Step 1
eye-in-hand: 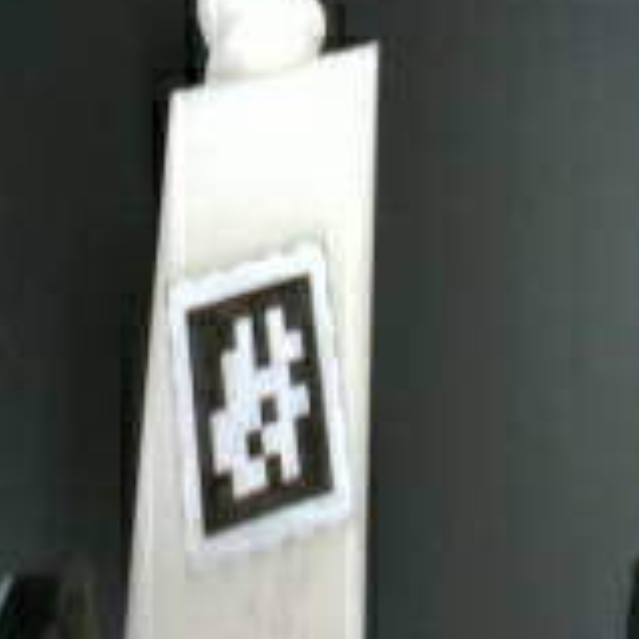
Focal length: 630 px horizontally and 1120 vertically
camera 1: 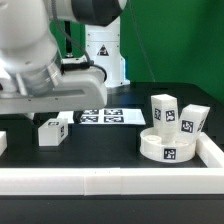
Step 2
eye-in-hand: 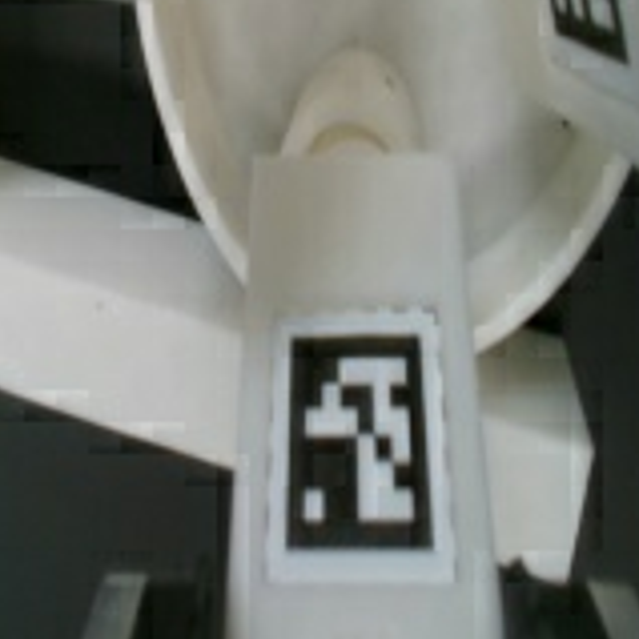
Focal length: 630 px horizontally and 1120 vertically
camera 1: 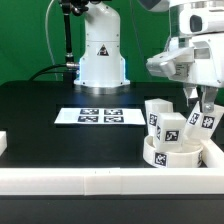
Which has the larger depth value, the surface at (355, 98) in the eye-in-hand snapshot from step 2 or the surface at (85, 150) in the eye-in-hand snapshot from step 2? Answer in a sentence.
Given the surface at (355, 98) in the eye-in-hand snapshot from step 2 and the surface at (85, 150) in the eye-in-hand snapshot from step 2, the farther one from the lens is the surface at (85, 150) in the eye-in-hand snapshot from step 2.
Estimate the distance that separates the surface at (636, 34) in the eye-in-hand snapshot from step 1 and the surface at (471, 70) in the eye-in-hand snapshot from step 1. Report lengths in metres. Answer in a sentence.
distance from the surface at (636, 34) in the eye-in-hand snapshot from step 1 to the surface at (471, 70) in the eye-in-hand snapshot from step 1 is roughly 0.042 m
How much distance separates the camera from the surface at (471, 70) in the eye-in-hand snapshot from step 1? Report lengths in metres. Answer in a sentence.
Measured from the camera, the surface at (471, 70) in the eye-in-hand snapshot from step 1 is 0.149 m away.
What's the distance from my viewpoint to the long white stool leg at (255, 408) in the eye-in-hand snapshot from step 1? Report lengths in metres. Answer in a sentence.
The depth of the long white stool leg at (255, 408) in the eye-in-hand snapshot from step 1 is 0.098 m.
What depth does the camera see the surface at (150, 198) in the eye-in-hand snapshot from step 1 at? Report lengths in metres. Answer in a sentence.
Judging by eye, the surface at (150, 198) in the eye-in-hand snapshot from step 1 is 0.138 m from the camera.
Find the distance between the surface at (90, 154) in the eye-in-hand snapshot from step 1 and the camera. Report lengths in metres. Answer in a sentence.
Along the camera's viewing axis, the surface at (90, 154) in the eye-in-hand snapshot from step 1 is 0.138 m out.
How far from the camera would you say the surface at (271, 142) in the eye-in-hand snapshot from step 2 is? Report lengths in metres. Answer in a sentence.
The surface at (271, 142) in the eye-in-hand snapshot from step 2 appears at a camera distance of 0.149 m.
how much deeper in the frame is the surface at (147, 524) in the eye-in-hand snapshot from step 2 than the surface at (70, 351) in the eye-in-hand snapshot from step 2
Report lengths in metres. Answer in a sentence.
Relative to the camera, the surface at (147, 524) in the eye-in-hand snapshot from step 2 is deeper than the surface at (70, 351) in the eye-in-hand snapshot from step 2 by 0.047 m.
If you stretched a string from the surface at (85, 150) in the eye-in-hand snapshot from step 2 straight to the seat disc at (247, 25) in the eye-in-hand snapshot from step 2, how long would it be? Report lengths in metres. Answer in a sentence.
The segment joining the surface at (85, 150) in the eye-in-hand snapshot from step 2 and the seat disc at (247, 25) in the eye-in-hand snapshot from step 2 has a length of 0.051 m.
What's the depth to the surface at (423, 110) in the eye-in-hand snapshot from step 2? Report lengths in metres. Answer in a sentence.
The depth of the surface at (423, 110) in the eye-in-hand snapshot from step 2 is 0.144 m.
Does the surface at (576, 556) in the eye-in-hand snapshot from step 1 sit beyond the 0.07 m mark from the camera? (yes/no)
Yes
